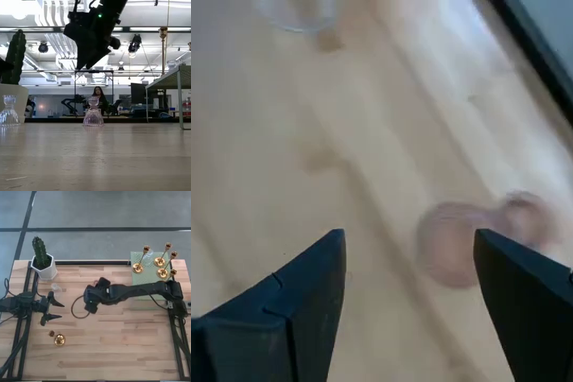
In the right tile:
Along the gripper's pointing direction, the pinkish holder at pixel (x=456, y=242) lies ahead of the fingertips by 154mm.
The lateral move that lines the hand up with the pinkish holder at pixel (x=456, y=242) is 47mm to the right.
